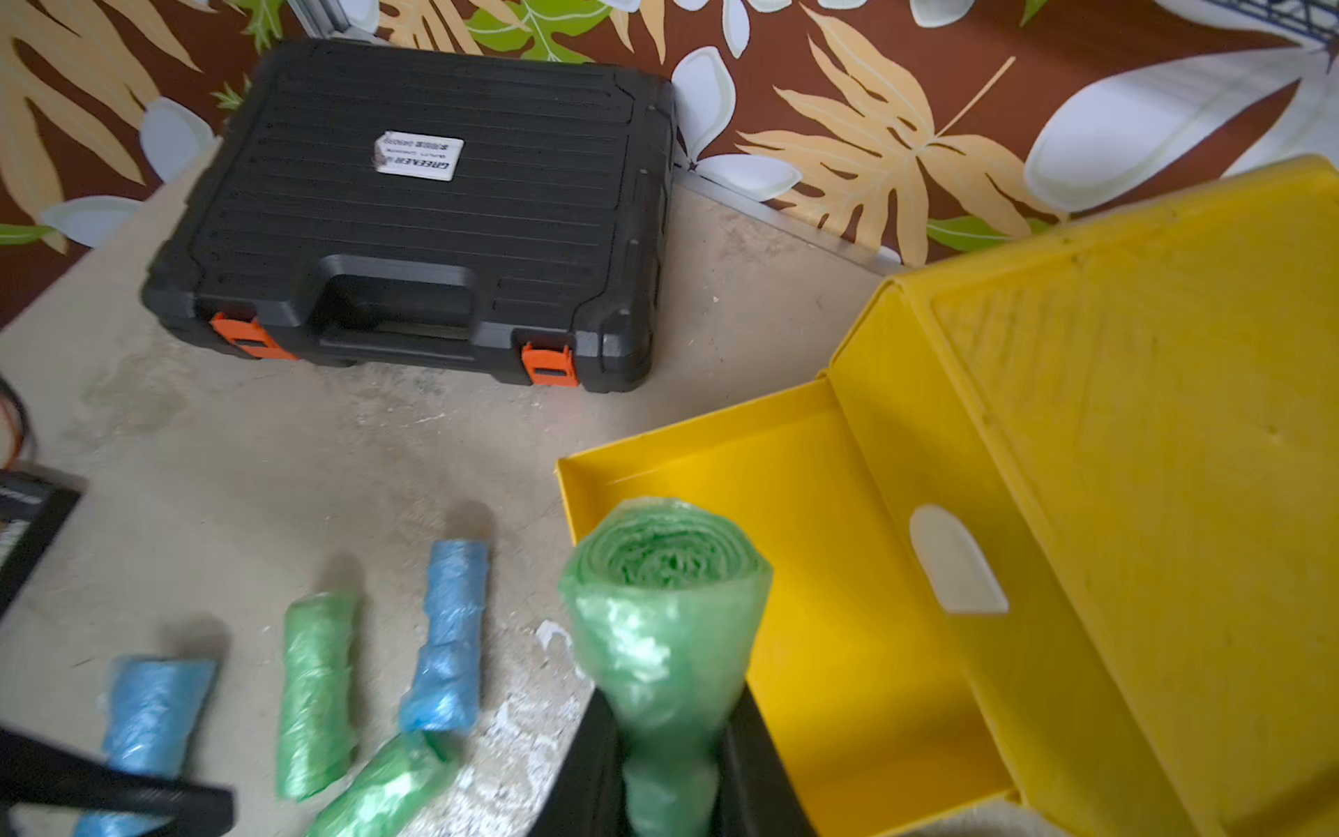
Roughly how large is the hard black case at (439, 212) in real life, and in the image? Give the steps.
True size ≈ 35.7 cm
Edge pixels: (193, 188), (663, 234)
Size in pixels = √((663 − 193)² + (234 − 188)²) = 472 px
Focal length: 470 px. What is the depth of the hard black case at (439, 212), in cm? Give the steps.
Distance = focal length × true size / size in pixels = 470 × 35.7 / 472 = 35.5 cm
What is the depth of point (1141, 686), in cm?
13.2
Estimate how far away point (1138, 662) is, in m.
0.134
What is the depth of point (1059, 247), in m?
0.177
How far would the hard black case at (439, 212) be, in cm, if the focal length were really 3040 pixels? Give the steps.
Distance = focal length × true size / size in pixels = 3040 × 35.7 / 472 = 229.9 cm
